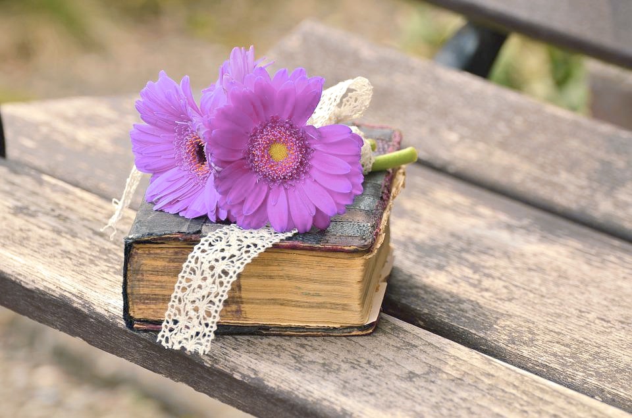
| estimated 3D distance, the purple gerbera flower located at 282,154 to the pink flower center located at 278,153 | 0.002 meters |
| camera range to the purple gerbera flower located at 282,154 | 0.600 meters |
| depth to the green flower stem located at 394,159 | 0.663 meters |
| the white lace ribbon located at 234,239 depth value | 0.603 meters |
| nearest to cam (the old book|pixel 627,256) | The old book |
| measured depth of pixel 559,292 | 0.737 meters |
